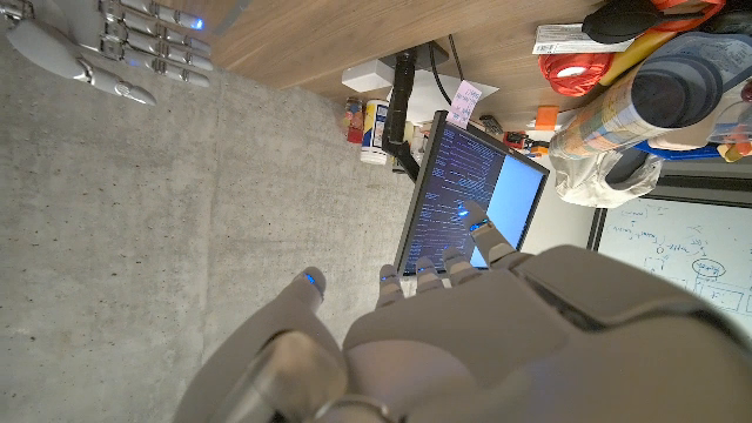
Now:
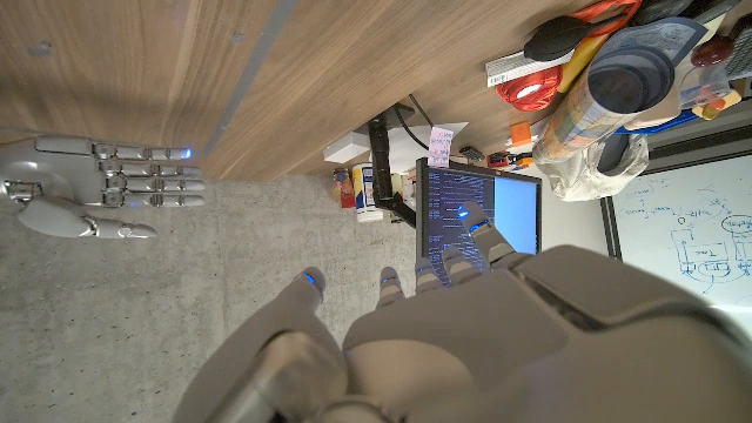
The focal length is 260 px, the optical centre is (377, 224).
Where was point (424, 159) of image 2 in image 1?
[444, 112]
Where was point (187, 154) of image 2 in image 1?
[198, 25]
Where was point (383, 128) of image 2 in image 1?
[411, 66]
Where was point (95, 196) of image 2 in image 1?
[92, 40]
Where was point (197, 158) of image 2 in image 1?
[208, 35]
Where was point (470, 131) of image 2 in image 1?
[497, 99]
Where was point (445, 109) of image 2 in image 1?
[480, 66]
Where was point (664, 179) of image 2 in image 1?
[661, 207]
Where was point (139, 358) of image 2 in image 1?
[123, 227]
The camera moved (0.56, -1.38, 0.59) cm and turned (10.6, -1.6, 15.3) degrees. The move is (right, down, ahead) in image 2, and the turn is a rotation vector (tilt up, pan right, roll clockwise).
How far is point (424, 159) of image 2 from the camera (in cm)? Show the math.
Same point in image 1: (444, 112)
Lens distortion: small, but non-square pixels can throw off triangulation
Estimated depth ~ 57.6 cm
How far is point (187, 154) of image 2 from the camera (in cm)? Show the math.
Same point in image 1: (198, 25)
Lens distortion: small, but non-square pixels can throw off triangulation
Estimated depth ~ 46.4 cm
